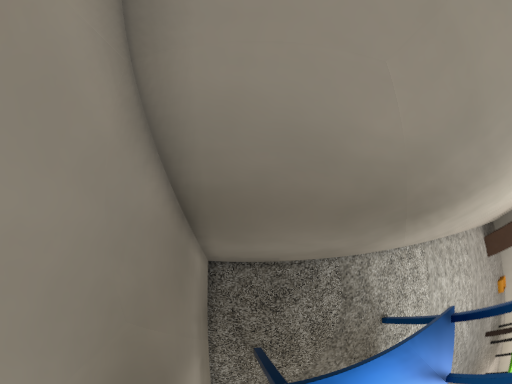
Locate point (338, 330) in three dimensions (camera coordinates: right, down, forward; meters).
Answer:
(0.424, 0.711, 0.748)

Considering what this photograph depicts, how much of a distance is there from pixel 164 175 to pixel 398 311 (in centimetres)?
140.6

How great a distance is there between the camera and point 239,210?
1.016ft

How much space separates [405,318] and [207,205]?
1.11 m

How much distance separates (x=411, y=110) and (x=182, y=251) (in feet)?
1.22

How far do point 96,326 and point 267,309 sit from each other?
86.2cm

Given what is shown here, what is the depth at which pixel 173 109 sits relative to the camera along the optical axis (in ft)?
0.43

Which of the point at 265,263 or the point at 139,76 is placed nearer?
the point at 139,76

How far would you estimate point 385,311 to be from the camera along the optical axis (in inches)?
31.94

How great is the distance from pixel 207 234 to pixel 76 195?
38.6 centimetres

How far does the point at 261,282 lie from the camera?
83.0 cm

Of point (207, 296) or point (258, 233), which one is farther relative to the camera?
point (207, 296)

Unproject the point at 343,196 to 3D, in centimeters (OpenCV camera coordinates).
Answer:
(13.5, 0.7, 27.7)

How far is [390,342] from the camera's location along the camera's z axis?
71.0 centimetres

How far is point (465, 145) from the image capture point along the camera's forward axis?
0.15 m

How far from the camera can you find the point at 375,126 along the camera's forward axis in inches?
5.85

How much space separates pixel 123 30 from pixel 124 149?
80 mm

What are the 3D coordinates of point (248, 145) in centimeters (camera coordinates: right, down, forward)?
(-0.7, -4.3, 17.5)

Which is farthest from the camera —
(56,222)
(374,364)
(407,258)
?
(407,258)

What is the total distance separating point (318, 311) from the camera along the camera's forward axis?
0.79 meters

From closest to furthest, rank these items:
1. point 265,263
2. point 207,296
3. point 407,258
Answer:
point 207,296
point 265,263
point 407,258

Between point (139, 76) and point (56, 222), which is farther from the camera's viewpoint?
point (139, 76)

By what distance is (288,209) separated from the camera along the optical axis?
1.026 feet
